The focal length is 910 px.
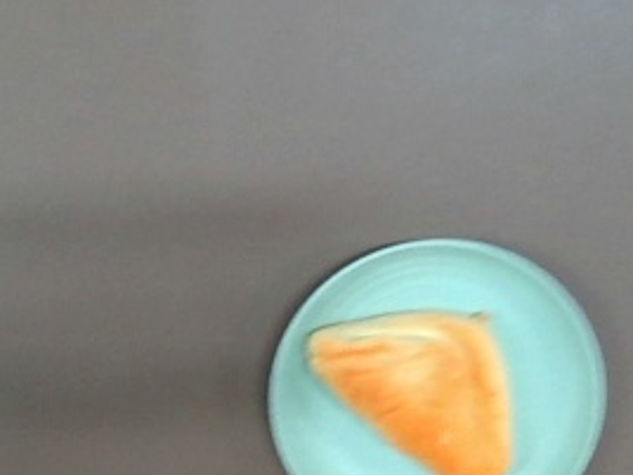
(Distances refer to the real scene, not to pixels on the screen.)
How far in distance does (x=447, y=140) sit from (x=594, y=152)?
0.286 feet

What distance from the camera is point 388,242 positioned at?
21.66 inches

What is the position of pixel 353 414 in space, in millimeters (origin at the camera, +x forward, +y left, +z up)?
(560, -23, -111)

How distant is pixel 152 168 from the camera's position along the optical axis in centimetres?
55.2

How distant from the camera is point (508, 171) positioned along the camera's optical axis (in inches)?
21.27

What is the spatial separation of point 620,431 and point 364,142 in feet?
0.797

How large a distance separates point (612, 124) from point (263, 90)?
20.6 centimetres

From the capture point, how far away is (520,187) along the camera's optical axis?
0.541m

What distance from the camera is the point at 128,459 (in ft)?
1.908

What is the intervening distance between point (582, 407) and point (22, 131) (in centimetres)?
37.5

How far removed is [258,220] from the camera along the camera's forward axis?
553mm

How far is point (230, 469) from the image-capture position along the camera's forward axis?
1.900 ft

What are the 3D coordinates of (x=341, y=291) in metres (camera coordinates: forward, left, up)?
(0.548, -0.016, -0.033)

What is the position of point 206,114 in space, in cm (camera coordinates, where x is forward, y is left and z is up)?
(54.5, 6.3, 7.1)

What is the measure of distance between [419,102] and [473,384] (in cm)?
16.8

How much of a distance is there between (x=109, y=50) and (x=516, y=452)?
34.2cm

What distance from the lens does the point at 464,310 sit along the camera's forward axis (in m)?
0.546

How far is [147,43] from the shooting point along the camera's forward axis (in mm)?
540
